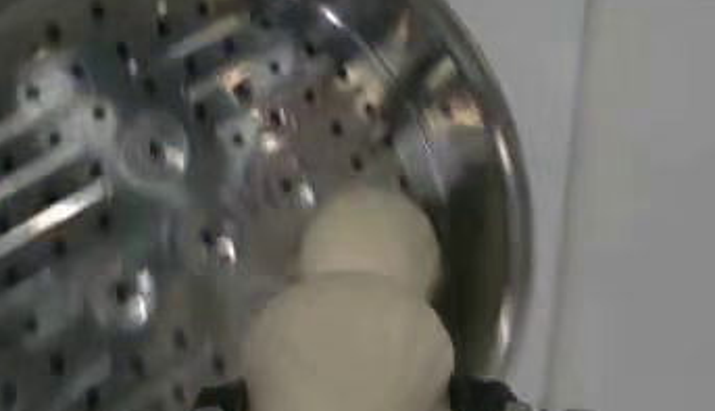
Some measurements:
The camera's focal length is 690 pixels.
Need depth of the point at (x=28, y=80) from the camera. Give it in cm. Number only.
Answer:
32.7
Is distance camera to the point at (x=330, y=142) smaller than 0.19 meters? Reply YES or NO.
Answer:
NO.
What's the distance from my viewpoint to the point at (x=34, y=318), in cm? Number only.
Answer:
31.4
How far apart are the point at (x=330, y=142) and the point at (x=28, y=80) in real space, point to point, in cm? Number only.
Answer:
15.7
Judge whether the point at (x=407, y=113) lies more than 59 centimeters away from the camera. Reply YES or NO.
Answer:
NO.
